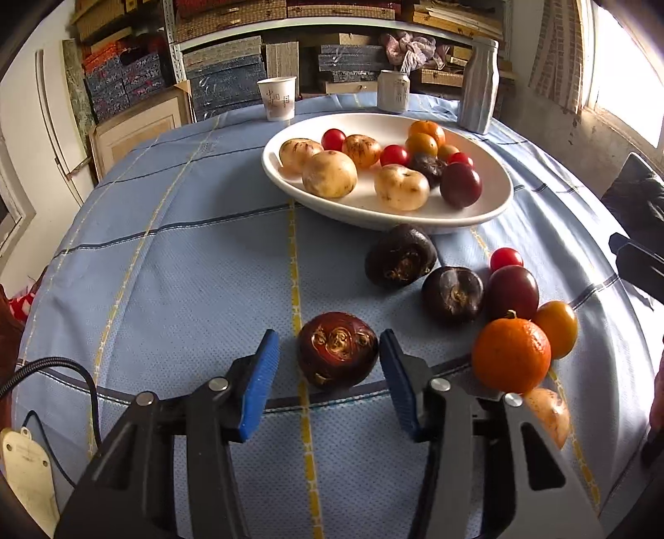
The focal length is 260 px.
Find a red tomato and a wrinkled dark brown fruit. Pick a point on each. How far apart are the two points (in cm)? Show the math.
Red tomato: at (503, 257), depth: about 15.3 cm
Wrinkled dark brown fruit: at (337, 347), depth: about 10.8 cm
Difference in the image plane: about 13.0 cm
Depth difference = 15.3 - 10.8 = 4.5 cm
Distance = sqrt(difference in the image plane^2 + depth difference^2) = sqrt(13.0^2 + 4.5^2) = 13.8 cm
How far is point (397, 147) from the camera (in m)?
0.224
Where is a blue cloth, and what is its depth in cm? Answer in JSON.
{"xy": [167, 279], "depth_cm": 17.5}
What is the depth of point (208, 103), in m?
0.979
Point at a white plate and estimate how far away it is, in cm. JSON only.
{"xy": [367, 124], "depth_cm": 30.9}
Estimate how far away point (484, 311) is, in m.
0.147
